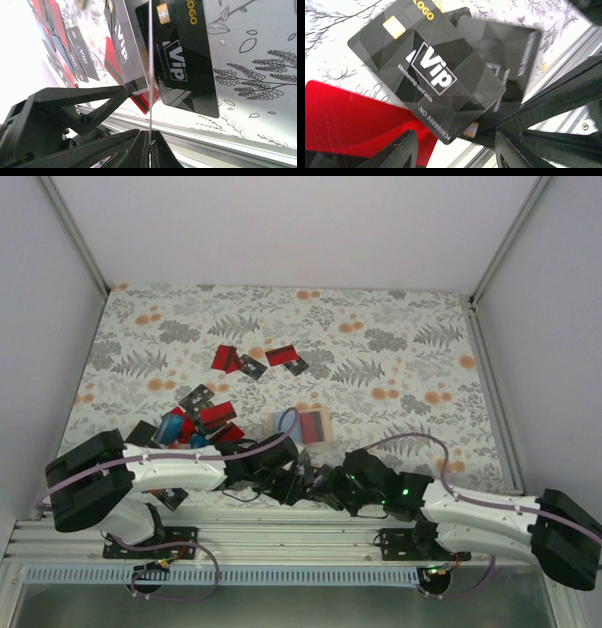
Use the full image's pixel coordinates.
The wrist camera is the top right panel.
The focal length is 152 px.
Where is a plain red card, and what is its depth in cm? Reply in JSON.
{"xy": [343, 115], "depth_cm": 8.7}
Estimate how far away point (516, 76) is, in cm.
9.5
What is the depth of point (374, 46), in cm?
8.4
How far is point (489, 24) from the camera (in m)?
0.095
